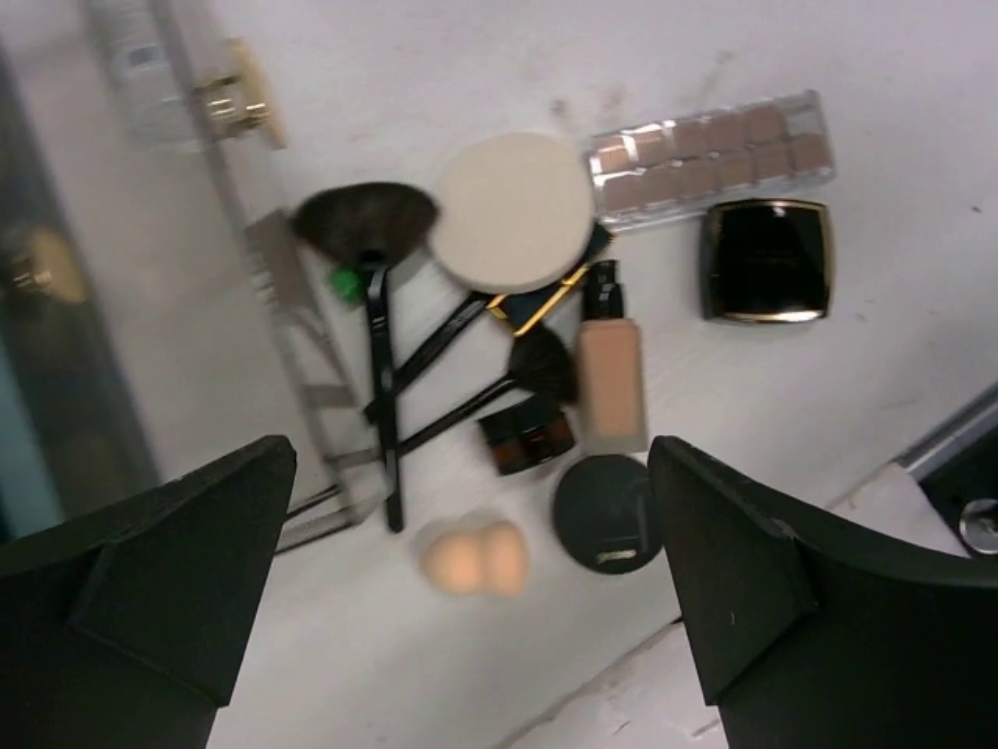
Operator: Would it be wrong to say the gripper is to the left of the beige bottle located at 612,379 in the wrist camera image?
Robot: no
Operator: Would it be wrong to deny that the beige bottle located at 612,379 is to the right of the black brushes located at 379,390, from the camera's perspective?
Robot: yes
